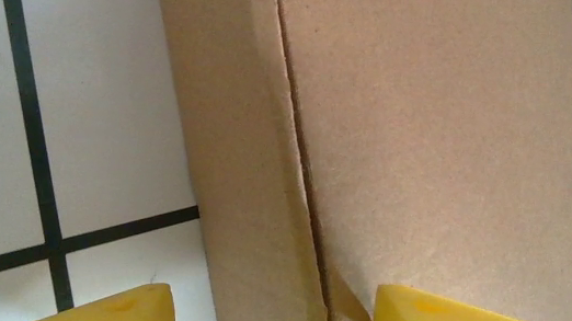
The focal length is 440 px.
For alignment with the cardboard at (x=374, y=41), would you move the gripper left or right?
To grasp the cardboard at (x=374, y=41), the jaws have to slide right.
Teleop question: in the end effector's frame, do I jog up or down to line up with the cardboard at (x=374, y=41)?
To aim directly at the cardboard at (x=374, y=41), the end effector must shift, in its own frame, up.
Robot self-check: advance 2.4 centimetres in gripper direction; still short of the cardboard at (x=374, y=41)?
yes
